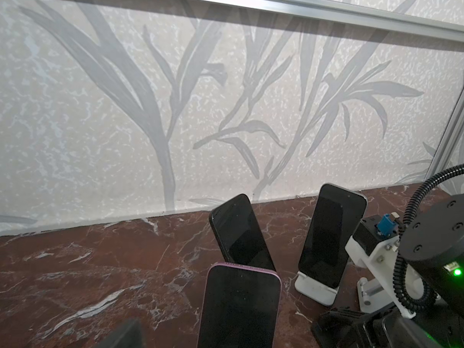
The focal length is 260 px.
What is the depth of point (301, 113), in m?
0.600
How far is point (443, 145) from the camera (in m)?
0.811
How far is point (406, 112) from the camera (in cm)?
71.0
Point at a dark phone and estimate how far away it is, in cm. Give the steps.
Location: (342, 204)
Edge pixels: (315, 279), (346, 189)
Apparent size = √((346 - 315)² + (279 - 189)²) = 95 px
Real size ≈ 14.4 cm
Depth = focal length · real size / apparent size = 260 · 14.4 / 95 = 39.4 cm
